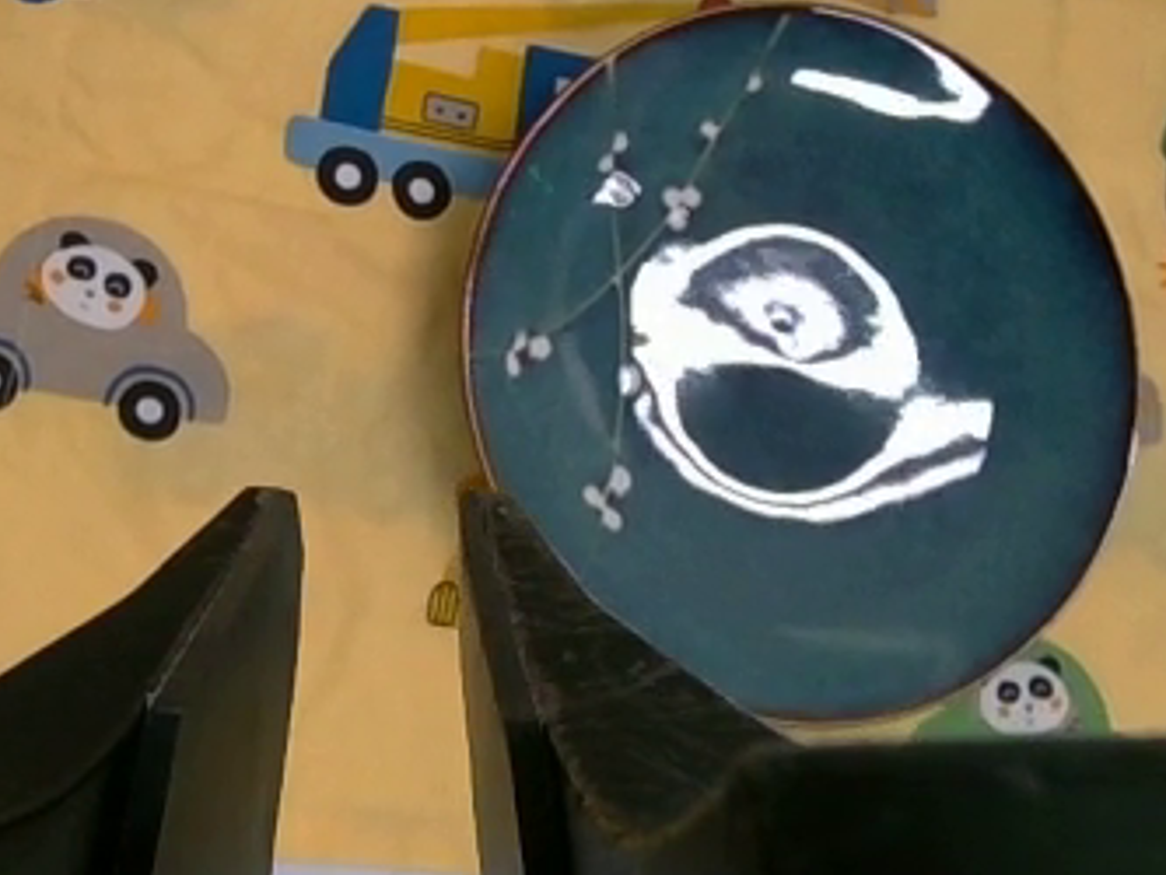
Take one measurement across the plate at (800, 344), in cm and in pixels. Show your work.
Real size ~ 21.1 cm
Edge pixels: (523, 148), (1093, 555)
Size in the image = sqrt((1093 - 523)**2 + (555 - 148)**2) = 700 px
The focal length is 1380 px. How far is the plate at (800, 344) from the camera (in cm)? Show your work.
Distance from the camera = focal length * real size / size in the image = 1380 * 21.1 / 700 = 41.6 cm
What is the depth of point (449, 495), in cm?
40.2
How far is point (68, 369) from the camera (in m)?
0.387
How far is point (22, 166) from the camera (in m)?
0.391
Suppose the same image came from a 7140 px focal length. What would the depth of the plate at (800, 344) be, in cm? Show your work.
Distance from the camera = focal length * real size / size in the image = 7140 * 21.1 / 700 = 215.2 cm
